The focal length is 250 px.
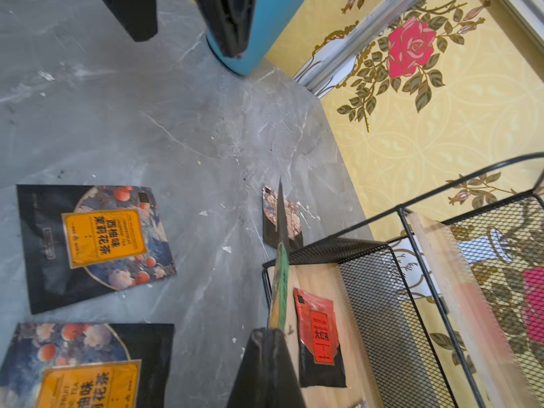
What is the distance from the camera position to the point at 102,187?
0.641 feet

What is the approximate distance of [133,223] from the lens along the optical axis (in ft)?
0.663

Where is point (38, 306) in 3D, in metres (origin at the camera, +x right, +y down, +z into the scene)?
(-0.140, 0.057, 0.141)

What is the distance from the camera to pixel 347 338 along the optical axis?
33.9 cm

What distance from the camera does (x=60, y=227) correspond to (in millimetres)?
164

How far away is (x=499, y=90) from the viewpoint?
46.9 centimetres

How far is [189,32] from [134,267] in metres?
0.365

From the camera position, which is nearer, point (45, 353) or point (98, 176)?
point (45, 353)

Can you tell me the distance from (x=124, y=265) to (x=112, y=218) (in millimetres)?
37

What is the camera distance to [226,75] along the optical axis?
0.417 meters

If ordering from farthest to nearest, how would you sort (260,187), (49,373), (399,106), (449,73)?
(399,106) → (449,73) → (260,187) → (49,373)

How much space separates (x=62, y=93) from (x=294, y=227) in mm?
302

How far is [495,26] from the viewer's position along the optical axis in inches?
18.86

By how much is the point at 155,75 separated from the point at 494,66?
593mm

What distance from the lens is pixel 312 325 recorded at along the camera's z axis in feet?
0.942

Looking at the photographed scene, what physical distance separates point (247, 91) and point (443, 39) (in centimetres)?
43.4

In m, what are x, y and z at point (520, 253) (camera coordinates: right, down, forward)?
(0.426, 0.080, 0.441)

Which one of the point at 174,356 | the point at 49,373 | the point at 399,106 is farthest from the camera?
the point at 399,106

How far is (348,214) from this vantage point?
560mm

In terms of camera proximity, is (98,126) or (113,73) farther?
(113,73)

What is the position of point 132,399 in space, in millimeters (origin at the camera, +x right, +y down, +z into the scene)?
(-91, 118, 155)

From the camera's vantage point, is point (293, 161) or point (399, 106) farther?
point (399, 106)

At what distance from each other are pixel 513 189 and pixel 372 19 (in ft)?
1.497
